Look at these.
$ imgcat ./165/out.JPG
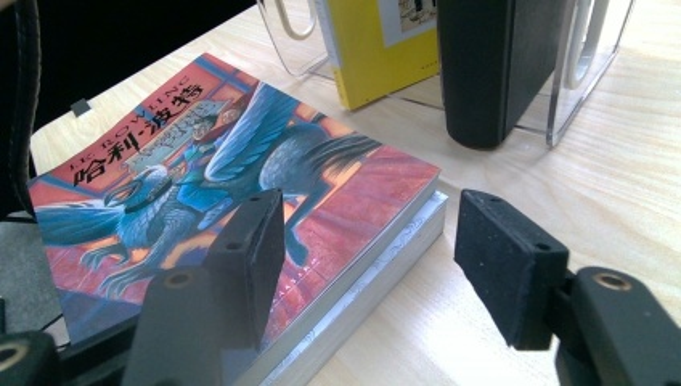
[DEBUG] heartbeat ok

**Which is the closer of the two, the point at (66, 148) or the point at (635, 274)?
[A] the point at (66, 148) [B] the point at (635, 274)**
[B]

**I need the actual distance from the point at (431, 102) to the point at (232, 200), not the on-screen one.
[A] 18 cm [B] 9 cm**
[A]

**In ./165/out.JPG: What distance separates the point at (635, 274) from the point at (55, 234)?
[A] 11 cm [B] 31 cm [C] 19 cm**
[B]

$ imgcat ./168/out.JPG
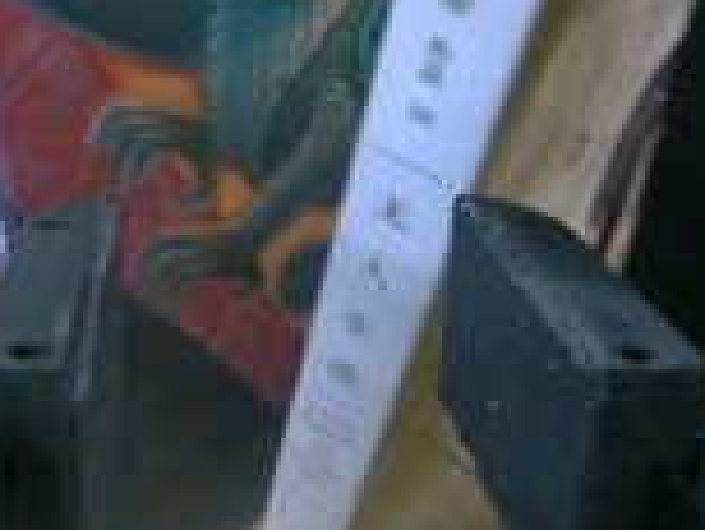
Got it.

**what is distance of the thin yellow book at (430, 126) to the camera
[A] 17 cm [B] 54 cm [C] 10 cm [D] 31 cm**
[C]

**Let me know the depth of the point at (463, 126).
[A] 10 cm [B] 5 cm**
[A]

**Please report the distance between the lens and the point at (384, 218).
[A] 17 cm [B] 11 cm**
[B]

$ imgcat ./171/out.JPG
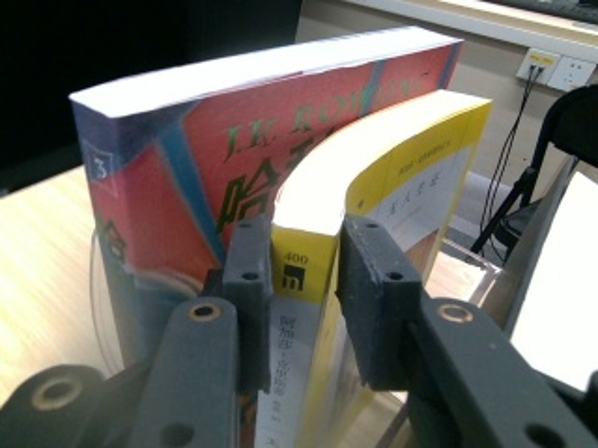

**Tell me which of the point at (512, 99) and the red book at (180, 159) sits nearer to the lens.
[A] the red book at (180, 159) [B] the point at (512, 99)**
[A]

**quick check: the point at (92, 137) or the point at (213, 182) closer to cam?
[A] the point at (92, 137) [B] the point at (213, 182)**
[A]

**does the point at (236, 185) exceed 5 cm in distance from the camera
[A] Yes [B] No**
[A]

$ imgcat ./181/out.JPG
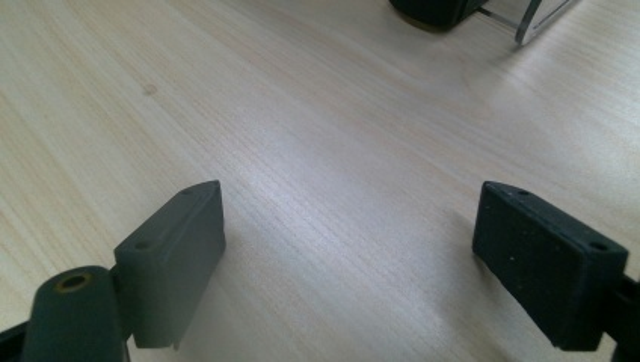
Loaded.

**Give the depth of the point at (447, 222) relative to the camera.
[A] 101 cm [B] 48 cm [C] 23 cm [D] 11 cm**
[D]

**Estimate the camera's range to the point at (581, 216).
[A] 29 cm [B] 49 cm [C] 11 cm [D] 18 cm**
[C]

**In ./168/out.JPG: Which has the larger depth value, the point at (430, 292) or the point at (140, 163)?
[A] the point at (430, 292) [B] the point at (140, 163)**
[B]

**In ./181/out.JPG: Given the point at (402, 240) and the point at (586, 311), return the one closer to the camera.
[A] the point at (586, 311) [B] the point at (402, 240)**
[A]

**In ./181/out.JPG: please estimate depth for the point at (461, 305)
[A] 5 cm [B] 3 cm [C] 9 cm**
[C]

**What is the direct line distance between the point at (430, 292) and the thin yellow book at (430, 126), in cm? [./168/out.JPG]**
3 cm

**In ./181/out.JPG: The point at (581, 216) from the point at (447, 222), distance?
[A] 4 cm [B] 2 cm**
[A]

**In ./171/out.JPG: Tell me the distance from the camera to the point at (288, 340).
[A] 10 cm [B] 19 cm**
[A]

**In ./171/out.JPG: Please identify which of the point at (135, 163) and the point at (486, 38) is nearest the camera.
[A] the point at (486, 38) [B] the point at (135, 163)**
[B]

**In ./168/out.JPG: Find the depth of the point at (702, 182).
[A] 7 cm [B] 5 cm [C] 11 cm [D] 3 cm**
[C]

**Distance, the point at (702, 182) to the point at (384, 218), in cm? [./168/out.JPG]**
3 cm

